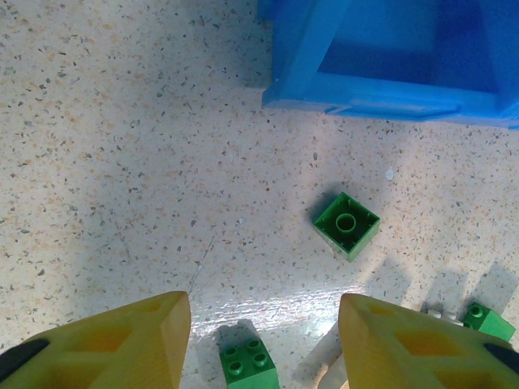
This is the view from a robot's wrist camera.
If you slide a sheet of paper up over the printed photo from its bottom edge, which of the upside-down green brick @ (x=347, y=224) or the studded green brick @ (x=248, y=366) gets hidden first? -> The studded green brick.
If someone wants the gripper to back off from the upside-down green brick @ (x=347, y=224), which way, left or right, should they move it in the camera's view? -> Left.
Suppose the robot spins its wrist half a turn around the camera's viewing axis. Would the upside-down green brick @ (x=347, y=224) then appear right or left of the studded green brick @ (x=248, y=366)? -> Left.
